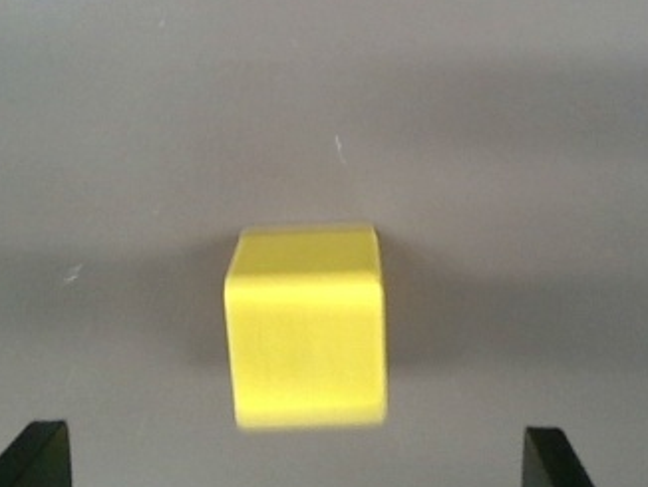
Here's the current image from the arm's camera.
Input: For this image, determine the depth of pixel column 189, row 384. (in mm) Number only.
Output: 314
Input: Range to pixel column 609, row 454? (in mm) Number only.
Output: 320
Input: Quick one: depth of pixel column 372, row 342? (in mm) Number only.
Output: 251
